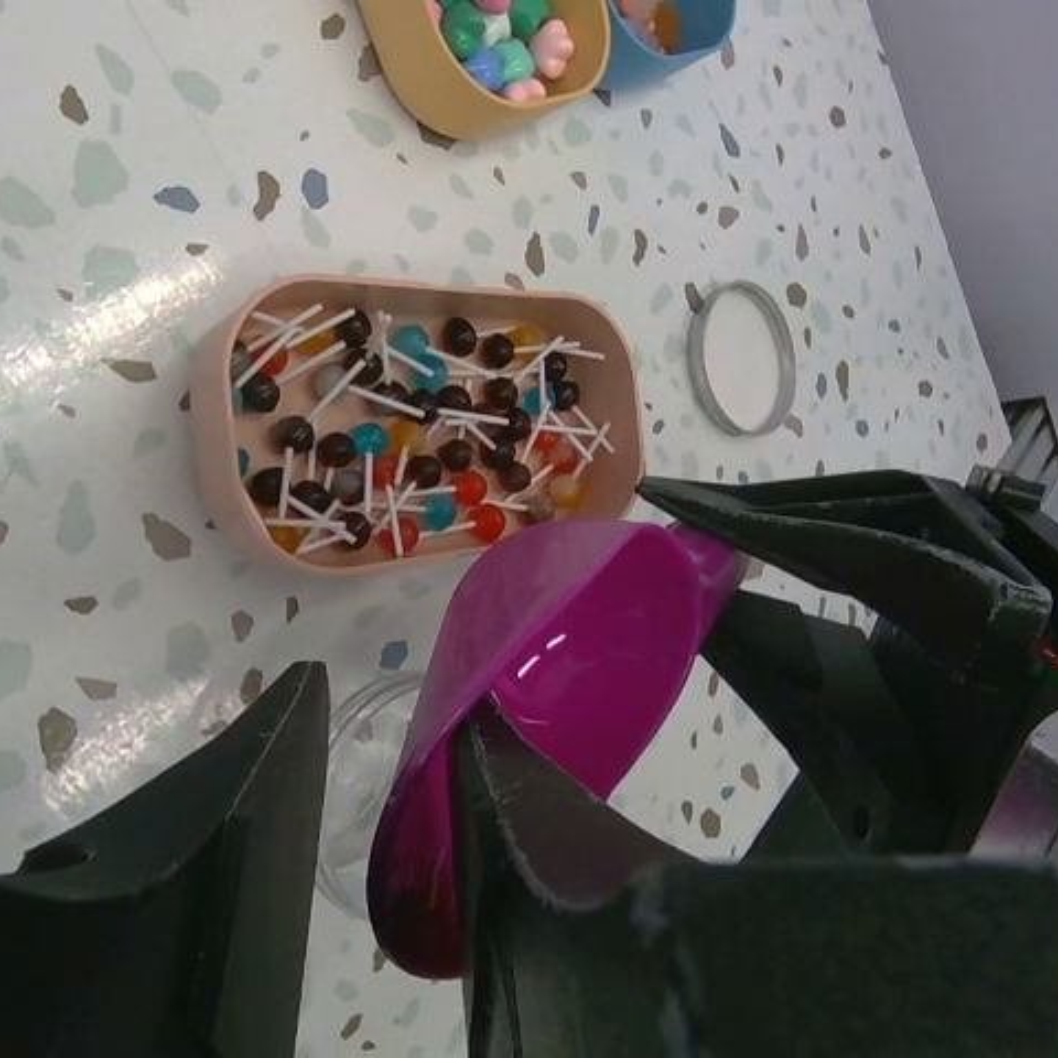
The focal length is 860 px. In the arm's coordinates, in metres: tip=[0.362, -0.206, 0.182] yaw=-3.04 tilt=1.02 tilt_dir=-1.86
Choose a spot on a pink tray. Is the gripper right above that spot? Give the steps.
Pink tray: pixel (560, 314)
Where the gripper would land: (132, 635)
Error right in the image ≈ 0.167 m
Error up in the image ≈ 0.134 m
Image right, in the arm's axes = (cos(yaw), sin(yaw)) = (cos(-3.04), sin(-3.04)) = (-0.995, -0.101)
Image up, in the arm's axes = (-sin(yaw), cos(yaw)) = (0.101, -0.995)
Move = error right × image right + error up × image up = 0.167 × (-0.995, -0.101) + 0.134 × (0.101, -0.995) = (-0.153, -0.150) m
New position = tip + move = (0.362, -0.206) + (-0.153, -0.150) = (0.209, -0.356) m
Length of the move = √((-0.153)² + (-0.150)²) = 0.214 m
Lined up (within 0.02 m)? 0.214 ≥ 0.02, so no
